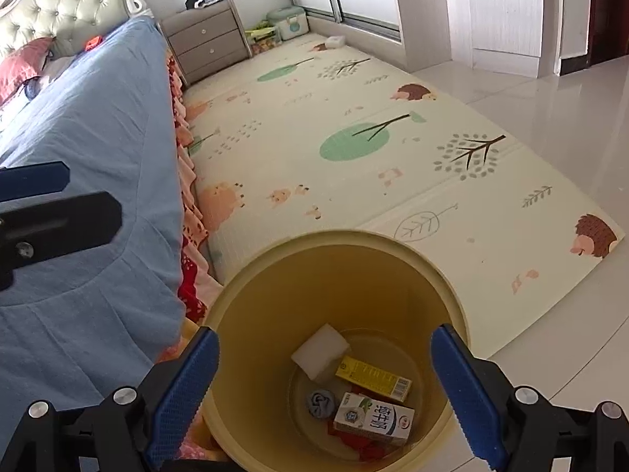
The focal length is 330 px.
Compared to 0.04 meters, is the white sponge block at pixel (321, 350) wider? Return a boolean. true
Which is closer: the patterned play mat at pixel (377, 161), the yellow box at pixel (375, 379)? The yellow box is in front.
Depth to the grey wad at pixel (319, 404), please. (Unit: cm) Around 49.0 centimeters.
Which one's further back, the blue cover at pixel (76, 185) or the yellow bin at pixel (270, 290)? Looks like the yellow bin.
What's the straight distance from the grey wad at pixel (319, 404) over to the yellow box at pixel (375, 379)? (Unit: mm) Looks like 101 millimeters.
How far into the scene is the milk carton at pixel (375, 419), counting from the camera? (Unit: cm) That's 43.9 centimeters.
